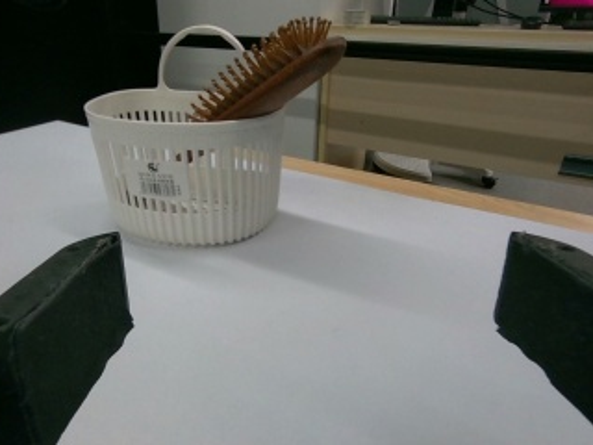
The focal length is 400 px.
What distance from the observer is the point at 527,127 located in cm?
125.8

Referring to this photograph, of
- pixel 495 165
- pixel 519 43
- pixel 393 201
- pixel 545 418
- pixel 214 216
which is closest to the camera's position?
pixel 545 418

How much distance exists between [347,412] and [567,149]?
4.402ft

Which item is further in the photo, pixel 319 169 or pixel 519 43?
pixel 519 43

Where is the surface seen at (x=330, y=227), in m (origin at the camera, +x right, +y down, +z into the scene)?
(0.029, 0.004, 0.355)

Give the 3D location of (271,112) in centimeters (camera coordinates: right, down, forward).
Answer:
(-1.9, -8.2, 30.0)

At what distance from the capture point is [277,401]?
0.194 metres

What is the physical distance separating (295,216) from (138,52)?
4.546 ft

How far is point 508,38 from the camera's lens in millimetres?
1147

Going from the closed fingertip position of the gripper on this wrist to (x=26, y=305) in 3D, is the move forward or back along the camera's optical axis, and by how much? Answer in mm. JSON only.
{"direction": "back", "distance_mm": 51}

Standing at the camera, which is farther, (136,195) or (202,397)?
(136,195)

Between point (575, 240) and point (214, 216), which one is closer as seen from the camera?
point (214, 216)

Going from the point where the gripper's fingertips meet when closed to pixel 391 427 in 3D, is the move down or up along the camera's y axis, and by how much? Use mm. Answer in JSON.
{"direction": "down", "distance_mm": 87}

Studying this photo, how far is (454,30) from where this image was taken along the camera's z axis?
1.237 metres

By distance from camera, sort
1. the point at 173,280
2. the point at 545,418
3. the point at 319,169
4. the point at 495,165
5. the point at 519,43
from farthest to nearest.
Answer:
the point at 495,165, the point at 519,43, the point at 319,169, the point at 173,280, the point at 545,418

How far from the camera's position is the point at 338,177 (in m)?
0.521

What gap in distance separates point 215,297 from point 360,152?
1792mm

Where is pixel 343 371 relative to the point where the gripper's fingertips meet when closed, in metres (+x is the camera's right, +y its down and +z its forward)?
(0.022, 0.072, 0.100)

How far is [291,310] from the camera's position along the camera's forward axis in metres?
0.254

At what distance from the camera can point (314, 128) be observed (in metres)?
1.550

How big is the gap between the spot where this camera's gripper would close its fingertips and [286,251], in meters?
0.205

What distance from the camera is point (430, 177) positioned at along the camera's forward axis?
1945mm

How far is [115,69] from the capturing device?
1457 millimetres

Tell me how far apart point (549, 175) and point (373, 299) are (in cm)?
127.6

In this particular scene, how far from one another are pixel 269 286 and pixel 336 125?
1.338m

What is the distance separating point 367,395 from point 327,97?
141.6 centimetres

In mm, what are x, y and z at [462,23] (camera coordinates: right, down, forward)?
(576, -695, 1427)
